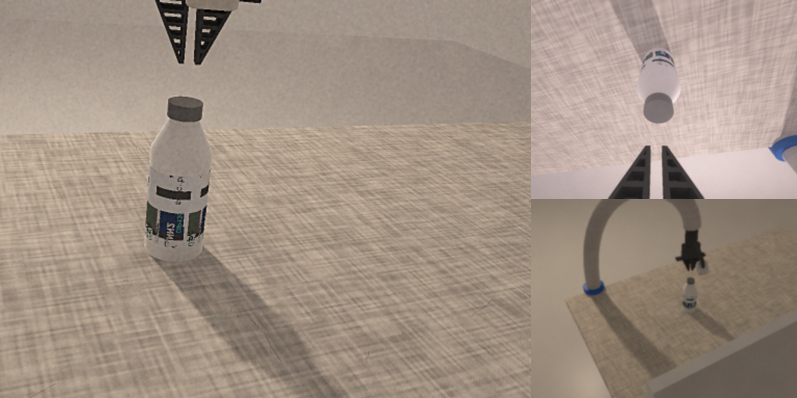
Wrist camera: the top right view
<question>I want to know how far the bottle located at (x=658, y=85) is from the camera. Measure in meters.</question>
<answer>Roughly 0.143 m.</answer>
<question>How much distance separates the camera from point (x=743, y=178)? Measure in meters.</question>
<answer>Roughly 1.949 m.</answer>
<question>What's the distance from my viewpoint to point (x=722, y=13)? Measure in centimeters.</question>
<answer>Roughly 21.5 cm.</answer>
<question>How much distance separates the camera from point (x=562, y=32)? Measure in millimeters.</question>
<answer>Roughly 214 mm.</answer>
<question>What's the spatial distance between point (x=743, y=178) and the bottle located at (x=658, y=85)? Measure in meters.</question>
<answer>Roughly 2.362 m.</answer>
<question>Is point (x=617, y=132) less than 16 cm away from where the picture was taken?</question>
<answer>Nope.</answer>
